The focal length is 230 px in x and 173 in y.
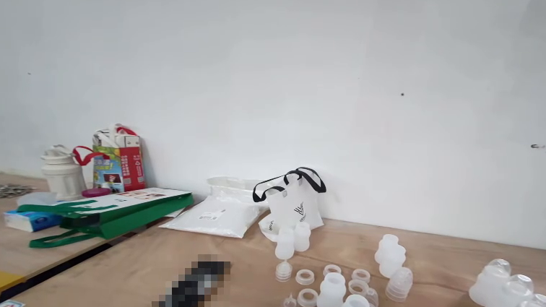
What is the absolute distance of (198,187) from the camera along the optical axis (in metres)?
1.033

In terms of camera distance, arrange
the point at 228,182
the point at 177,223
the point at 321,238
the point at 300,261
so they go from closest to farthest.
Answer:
the point at 300,261
the point at 321,238
the point at 177,223
the point at 228,182

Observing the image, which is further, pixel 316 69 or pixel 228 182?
pixel 228 182

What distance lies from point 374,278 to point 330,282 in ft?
0.629

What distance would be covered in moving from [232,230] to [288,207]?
21.2cm

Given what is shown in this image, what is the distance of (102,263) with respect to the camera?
1.956ft

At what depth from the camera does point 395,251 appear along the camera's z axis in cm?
49.7

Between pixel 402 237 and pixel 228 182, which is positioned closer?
pixel 402 237

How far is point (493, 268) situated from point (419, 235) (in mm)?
324

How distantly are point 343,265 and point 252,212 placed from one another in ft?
1.198

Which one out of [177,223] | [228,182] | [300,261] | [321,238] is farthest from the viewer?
[228,182]

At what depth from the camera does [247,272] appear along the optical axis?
1.778 feet

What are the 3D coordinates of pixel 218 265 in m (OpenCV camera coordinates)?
(-0.128, 0.351, 0.529)

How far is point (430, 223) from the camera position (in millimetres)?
715

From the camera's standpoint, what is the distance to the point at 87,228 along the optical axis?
766 millimetres

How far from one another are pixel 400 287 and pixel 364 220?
1.224ft

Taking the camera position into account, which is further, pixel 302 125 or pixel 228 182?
pixel 228 182

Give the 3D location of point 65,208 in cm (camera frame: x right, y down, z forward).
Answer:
(-57.5, 21.1, 71.6)

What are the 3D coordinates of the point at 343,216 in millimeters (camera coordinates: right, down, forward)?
(264, 311, 799)

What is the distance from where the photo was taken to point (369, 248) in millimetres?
617

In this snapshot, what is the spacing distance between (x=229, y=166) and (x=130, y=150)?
0.384 metres

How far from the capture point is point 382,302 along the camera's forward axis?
0.414m

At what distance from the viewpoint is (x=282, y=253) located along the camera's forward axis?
58.0cm
